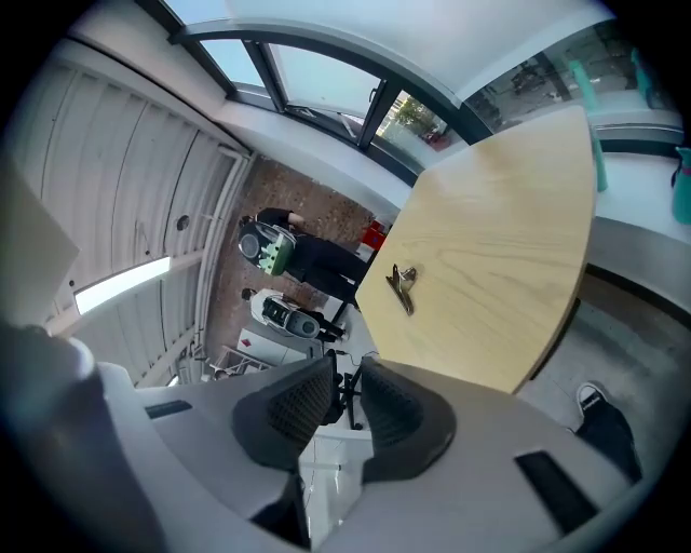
> Estimate the distance between the camera and point 292,333. Round it.
7 ft.
> What depth would a depth sensor at the camera report for point 299,314? Round it.
7 ft.
> I'd like the distance from the camera to point 321,184. Round it.
8 ft.
> How far do you reckon the clip located at 402,286 is from point 299,314? Round it.
6 ft.
> From the camera, how far is point 198,301? Round it.
8 ft.
